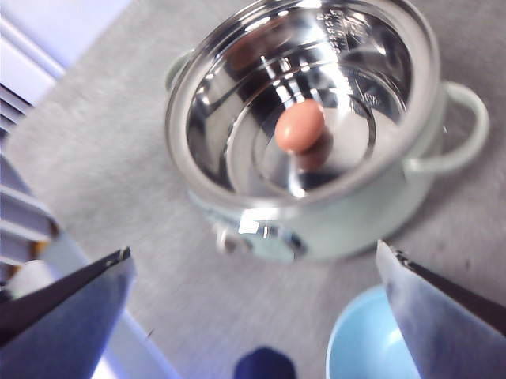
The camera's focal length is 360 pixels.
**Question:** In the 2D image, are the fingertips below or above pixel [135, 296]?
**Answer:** above

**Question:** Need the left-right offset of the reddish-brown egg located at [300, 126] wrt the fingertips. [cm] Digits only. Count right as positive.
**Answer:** 3.9

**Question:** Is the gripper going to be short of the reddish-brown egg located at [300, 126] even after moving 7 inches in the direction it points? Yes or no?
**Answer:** yes

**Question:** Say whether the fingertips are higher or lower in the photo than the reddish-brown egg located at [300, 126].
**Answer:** lower

